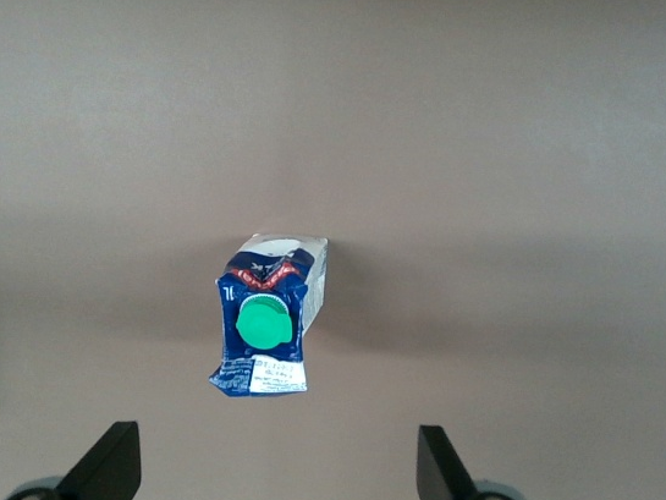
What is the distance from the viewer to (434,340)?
0.489 meters

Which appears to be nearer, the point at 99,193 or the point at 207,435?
the point at 99,193

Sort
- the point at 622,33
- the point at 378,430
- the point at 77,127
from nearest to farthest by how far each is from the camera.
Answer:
the point at 622,33 < the point at 77,127 < the point at 378,430

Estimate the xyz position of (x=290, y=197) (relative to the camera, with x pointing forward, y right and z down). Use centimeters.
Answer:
(46.5, -4.2, -5.1)

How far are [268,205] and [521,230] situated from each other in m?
0.247

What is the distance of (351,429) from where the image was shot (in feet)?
1.681

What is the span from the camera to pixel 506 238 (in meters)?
0.466

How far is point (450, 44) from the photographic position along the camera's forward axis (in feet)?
1.424

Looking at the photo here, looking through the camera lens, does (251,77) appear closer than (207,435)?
Yes

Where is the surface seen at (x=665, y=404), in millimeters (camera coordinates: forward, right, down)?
(493, 343, 159)

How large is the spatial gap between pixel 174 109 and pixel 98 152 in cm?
9.0

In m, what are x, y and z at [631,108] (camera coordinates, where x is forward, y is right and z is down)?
(0.439, 0.270, -0.128)

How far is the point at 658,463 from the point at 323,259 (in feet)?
1.387

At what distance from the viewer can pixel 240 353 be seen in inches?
11.46

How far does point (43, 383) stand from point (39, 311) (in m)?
0.087

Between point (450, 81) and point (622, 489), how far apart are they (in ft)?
1.541

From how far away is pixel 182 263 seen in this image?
48.3cm

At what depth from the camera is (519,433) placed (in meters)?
0.505

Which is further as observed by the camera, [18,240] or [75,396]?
[75,396]

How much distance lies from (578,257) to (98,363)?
1.688 ft

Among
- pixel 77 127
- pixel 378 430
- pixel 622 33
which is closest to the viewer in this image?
pixel 622 33

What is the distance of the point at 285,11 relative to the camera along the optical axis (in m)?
0.433

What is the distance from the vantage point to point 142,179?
46.7 centimetres
